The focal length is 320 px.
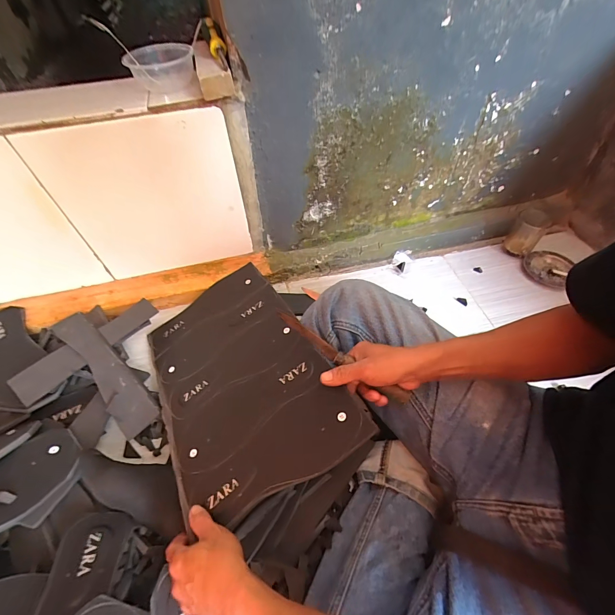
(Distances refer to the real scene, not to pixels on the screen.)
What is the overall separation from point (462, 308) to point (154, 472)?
645mm

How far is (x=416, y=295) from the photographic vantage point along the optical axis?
712 millimetres

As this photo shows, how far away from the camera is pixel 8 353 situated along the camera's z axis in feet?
1.928

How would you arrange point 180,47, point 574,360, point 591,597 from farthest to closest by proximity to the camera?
point 180,47, point 574,360, point 591,597

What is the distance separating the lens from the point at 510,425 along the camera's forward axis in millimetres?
389

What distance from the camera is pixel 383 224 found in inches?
29.98

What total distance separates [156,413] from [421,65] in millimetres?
713

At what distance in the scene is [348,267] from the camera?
0.761 metres

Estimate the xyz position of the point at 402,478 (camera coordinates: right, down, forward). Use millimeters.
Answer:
(131, 238, 437)

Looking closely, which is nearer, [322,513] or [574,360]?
[574,360]

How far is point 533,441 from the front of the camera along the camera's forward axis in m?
0.368

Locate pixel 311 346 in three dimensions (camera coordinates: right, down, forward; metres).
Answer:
(0.005, 0.059, 0.472)

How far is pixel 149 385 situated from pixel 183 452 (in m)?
0.170

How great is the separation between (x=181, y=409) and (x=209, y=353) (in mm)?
103

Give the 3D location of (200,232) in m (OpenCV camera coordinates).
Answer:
(-0.216, -0.151, 0.644)

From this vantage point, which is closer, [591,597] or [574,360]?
[591,597]

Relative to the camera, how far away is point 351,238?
0.766 metres

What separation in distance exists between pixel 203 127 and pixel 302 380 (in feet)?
1.358

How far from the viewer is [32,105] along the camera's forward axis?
0.512 metres

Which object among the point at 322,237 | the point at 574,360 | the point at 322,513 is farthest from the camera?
the point at 322,237

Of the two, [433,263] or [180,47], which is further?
[433,263]

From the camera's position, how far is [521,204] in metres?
0.815

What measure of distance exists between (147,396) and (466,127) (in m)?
0.773
